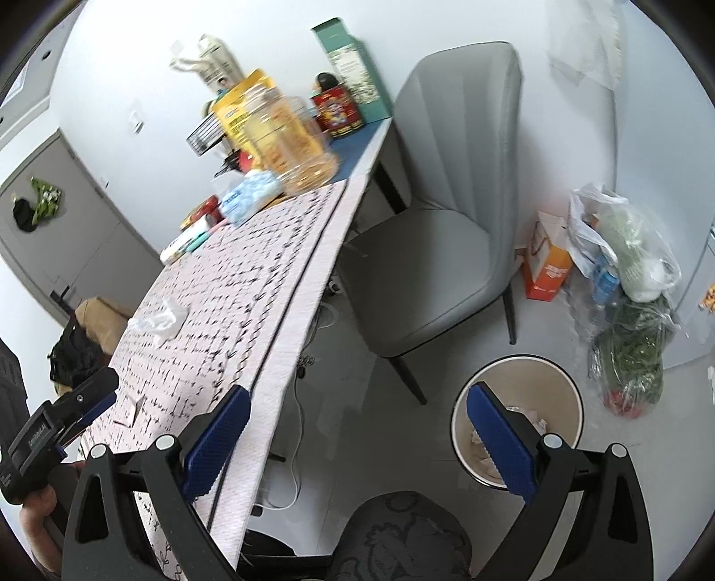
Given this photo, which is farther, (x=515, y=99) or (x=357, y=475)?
(x=357, y=475)

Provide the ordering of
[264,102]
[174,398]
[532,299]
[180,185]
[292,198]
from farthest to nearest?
[180,185] > [532,299] > [292,198] > [264,102] > [174,398]

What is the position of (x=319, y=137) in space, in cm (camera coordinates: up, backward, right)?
(30.3, -42.3, -6.9)

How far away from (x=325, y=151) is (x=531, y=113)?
0.660m

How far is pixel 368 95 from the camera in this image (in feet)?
1.962

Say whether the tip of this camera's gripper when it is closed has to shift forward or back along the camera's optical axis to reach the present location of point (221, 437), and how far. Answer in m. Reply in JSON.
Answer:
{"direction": "back", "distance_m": 0.049}

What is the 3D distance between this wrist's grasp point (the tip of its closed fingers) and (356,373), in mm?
984

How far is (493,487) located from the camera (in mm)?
325

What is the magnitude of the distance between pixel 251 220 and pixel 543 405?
742 millimetres

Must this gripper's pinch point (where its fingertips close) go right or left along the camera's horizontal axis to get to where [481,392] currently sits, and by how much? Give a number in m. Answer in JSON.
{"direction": "right", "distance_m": 0.048}

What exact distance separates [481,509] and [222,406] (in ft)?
2.822

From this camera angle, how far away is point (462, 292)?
0.557 m

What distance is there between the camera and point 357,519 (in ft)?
0.960

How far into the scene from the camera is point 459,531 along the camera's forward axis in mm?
268

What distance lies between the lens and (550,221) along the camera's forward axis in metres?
0.757

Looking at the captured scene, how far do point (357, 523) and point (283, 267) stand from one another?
0.353 metres

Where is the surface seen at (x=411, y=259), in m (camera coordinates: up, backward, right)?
(0.119, -0.682, 0.138)

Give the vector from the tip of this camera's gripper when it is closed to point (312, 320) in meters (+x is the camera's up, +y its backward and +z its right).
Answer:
(0.024, -0.123, -0.043)

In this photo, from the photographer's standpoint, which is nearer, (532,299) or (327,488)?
(327,488)

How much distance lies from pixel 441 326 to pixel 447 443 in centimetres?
46.1

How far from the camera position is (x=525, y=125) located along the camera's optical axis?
58.2cm

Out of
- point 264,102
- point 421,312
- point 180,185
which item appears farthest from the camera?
point 180,185

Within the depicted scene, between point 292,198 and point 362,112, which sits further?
point 362,112

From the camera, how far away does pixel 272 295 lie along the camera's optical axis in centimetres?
30.3

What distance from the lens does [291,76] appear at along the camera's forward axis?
2.068ft

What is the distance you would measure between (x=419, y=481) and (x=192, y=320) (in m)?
0.785

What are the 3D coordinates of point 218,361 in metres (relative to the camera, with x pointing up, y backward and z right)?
(-0.060, -0.272, -0.154)
